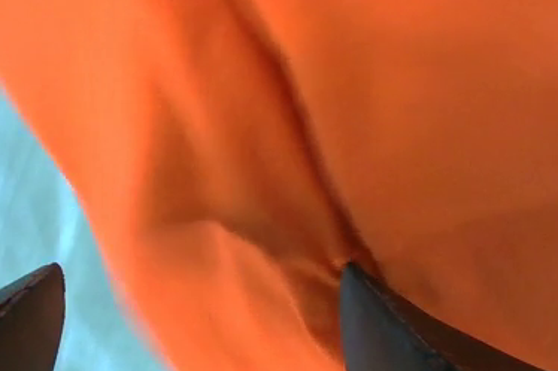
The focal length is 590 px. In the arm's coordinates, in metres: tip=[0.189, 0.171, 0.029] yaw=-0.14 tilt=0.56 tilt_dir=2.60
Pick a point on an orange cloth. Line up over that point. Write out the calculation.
Orange cloth: at (290, 63)
Where the gripper would land: (219, 255)
Error right in the image ≈ 0.014 m
Error up in the image ≈ 0.054 m
Image right, in the arm's axes = (cos(yaw), sin(yaw)) = (cos(-0.14), sin(-0.14)) = (0.990, -0.140)
Image up, in the arm's axes = (-sin(yaw), cos(yaw)) = (0.140, 0.990)
Move = error right × image right + error up × image up = 0.014 × (0.990, -0.140) + 0.054 × (0.140, 0.990) = (0.021, 0.051) m
Target = tip + move = (0.189, 0.171) + (0.021, 0.051) = (0.210, 0.222) m
Distance to move = √(0.021² + 0.051²) = 0.055 m
Lined up already (within 0.02 m)? 0.055 ≥ 0.02, so no
